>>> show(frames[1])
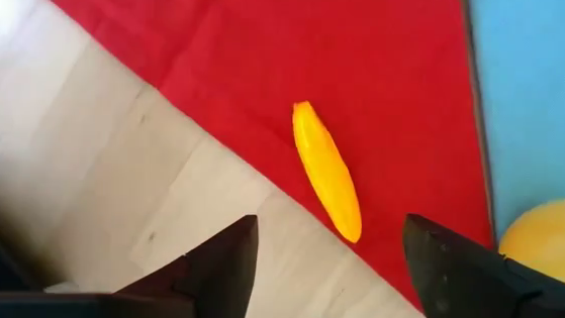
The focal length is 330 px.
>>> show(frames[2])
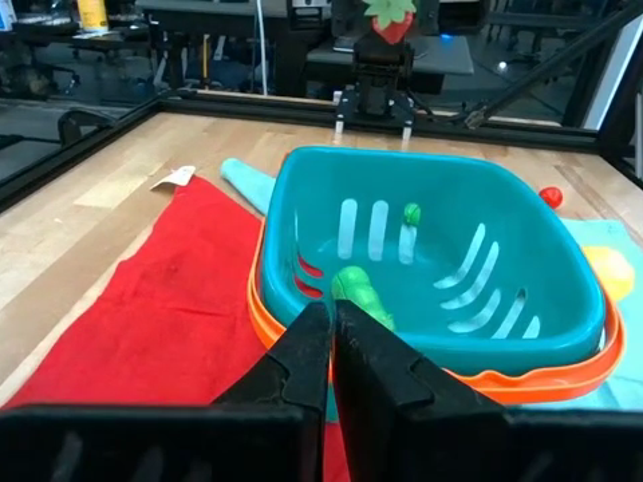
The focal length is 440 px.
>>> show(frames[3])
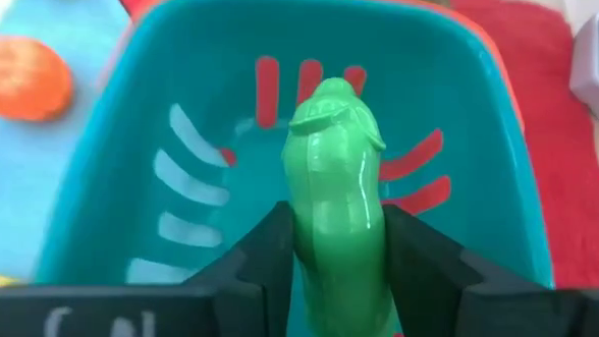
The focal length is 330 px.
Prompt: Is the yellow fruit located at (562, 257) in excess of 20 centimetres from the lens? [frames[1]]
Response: no

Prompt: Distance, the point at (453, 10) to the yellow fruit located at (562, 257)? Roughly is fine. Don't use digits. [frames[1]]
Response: eleven centimetres

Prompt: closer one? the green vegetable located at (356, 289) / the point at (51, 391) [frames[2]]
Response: the point at (51, 391)

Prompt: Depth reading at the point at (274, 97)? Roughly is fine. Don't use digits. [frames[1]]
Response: sixteen centimetres

